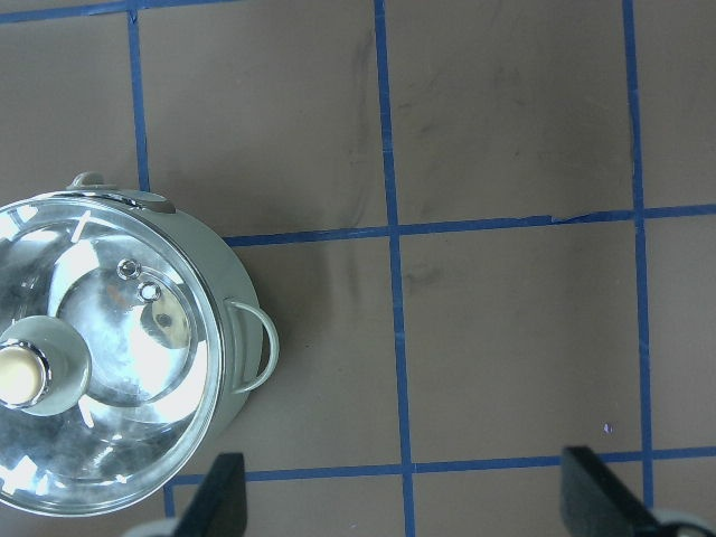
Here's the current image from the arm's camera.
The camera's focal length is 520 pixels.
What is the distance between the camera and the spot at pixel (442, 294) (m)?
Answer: Its depth is about 0.509 meters.
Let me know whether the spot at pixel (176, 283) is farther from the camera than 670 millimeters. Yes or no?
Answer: No.
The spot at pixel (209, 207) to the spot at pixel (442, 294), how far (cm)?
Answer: About 24.5 centimeters, straight-line.
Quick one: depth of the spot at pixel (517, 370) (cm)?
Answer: Looks like 51.1 centimeters.
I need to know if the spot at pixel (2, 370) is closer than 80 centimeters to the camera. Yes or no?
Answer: Yes.
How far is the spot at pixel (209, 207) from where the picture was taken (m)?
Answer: That's 0.510 meters.
